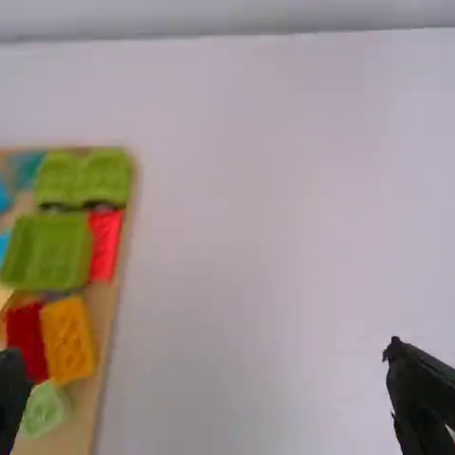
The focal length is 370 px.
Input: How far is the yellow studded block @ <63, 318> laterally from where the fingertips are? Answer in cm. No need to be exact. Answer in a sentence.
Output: Compared with the fingertips, the yellow studded block @ <63, 318> sits off to the side by 12 cm to the left.
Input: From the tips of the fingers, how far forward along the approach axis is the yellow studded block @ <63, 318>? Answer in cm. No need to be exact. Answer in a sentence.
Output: In the pointing direction, the distance still to close between the jaws and the yellow studded block @ <63, 318> is 17 cm.
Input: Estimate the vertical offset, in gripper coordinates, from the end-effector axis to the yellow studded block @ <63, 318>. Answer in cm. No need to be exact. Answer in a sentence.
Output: The gripper's vertical error to the yellow studded block @ <63, 318>, expressed in its own frame, is 12 cm down.
